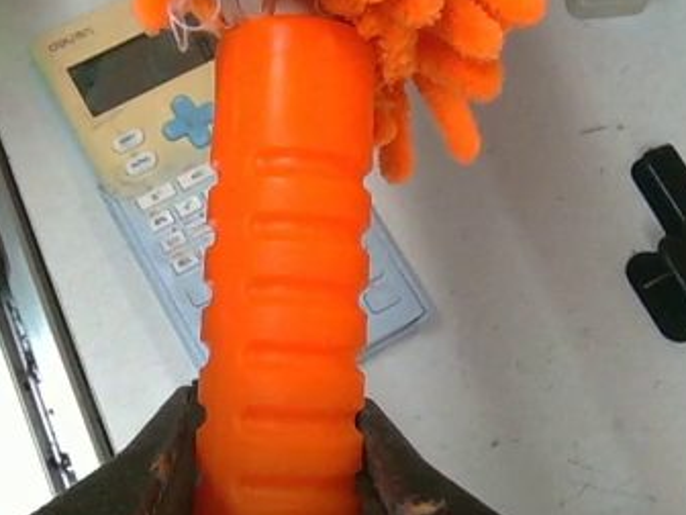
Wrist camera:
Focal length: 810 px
What's the as-the-crow-flies distance from the surface at (501, 311) to the surface at (352, 489)? A rough figure will do. ~198 mm.
What's the z-distance of the surface at (39, 264) from the camera? A rough figure will do. ~288 mm.
Report the depth value at the surface at (501, 311). A rough figure will do. ~300 mm.
What's the depth of the surface at (352, 489) in this frame? A rough figure will do. ~110 mm.
Camera distance of the surface at (499, 362)? A rough figure will do. ~294 mm.
What's the as-the-crow-flies distance from the surface at (52, 385) to the surface at (499, 362)? A rough figure will do. ~159 mm.
How far into the scene is the surface at (52, 385), counting from the camera? A rough figure will do. ~274 mm.
Not the pixel distance, the real one: how far is the surface at (129, 154) from the surface at (39, 264)? A rough figure will do. ~52 mm.
